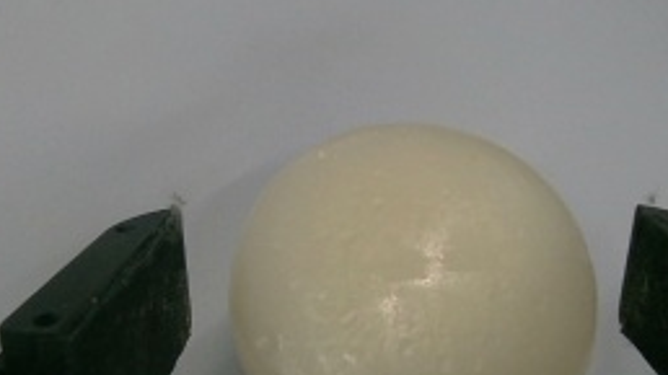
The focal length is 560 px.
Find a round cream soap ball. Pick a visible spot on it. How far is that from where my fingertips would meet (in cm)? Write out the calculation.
Where the fingertips would meet: at (395, 244), depth ≈ 11.4 cm
Round cream soap ball: at (412, 290), depth ≈ 9.3 cm
Forward = object depth - fingertip depth = 9.3 - 11.4 = -2.1 cm
Right of the fingertips ≈ 0.1 cm
Down from the fingertips ≈ 0.6 cm
Total distance = √(forward² + right² + down²) = √((-2.1)² + 0.1² + 0.6²) = 2.2 cm
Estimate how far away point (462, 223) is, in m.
0.099
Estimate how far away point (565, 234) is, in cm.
10.2
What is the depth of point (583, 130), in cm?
15.3
